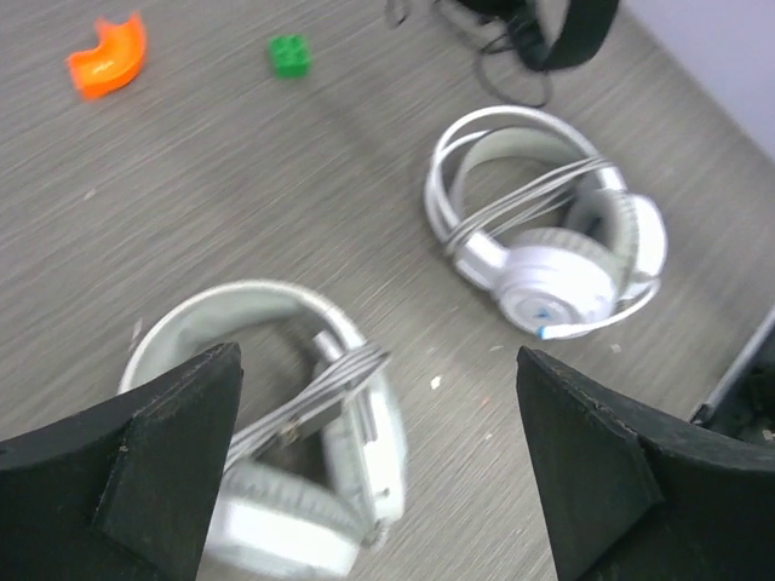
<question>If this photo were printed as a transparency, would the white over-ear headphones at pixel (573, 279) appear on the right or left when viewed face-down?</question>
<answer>left</answer>
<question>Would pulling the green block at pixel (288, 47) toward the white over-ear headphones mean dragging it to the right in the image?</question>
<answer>yes</answer>
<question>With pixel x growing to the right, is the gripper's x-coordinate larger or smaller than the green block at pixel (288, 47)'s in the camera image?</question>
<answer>larger</answer>
